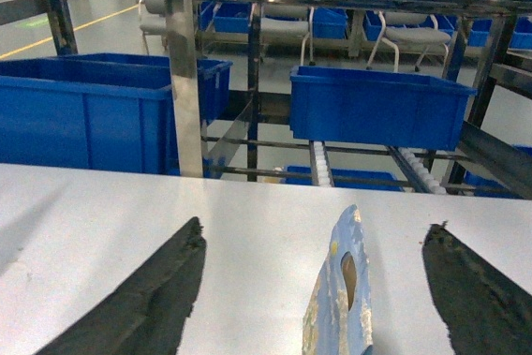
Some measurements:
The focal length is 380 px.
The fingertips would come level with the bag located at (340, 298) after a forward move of 10.1 cm.
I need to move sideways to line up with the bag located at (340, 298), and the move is 3.2 cm to the right.
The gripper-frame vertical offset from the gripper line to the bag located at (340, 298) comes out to 15.8 cm down.
